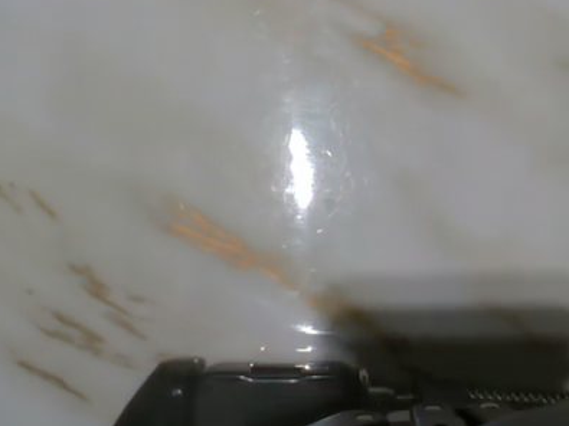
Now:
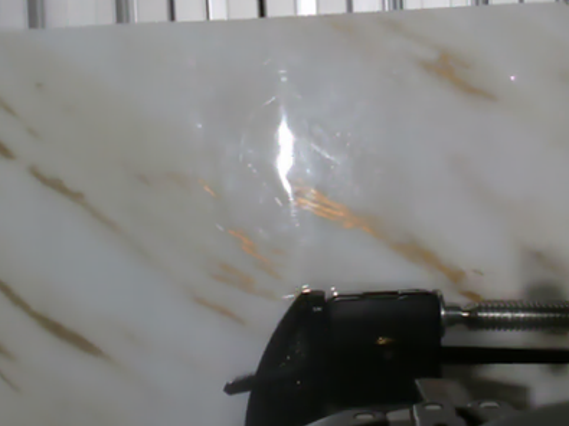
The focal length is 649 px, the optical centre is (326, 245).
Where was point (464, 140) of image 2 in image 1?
[415, 151]
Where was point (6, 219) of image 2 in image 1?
out of view
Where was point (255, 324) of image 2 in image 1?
[104, 403]
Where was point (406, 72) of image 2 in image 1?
[336, 52]
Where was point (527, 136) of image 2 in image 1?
[507, 148]
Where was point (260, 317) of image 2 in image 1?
[111, 393]
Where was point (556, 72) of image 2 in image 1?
[553, 59]
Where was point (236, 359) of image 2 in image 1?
out of view
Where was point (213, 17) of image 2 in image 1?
out of view
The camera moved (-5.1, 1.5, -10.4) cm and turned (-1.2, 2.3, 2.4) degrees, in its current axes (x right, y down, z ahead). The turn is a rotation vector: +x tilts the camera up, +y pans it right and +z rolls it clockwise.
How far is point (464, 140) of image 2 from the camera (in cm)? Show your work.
Match in image 1: (415, 151)
Lens distortion: small
Without the rotation = (415, 151) rotated by (1.2, -2.3, -2.4) degrees = (385, 134)
Shift in x = 385 - 464 = -79 px
Pixels from centre = 385 - 326 = 59 px
Depth = (focal length * move right - pixels from centre * move ahead) / shift = (649 * (-5.1) - 59 * (-10.4)) / (-79) = (-3309.9 - (-613.6)) / (-79) = -2696.3 / (-79) = 34.1 cm
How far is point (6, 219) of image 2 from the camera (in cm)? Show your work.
Match in image 1: out of view, so can't triangulate
Depth ≈ 33.5 cm
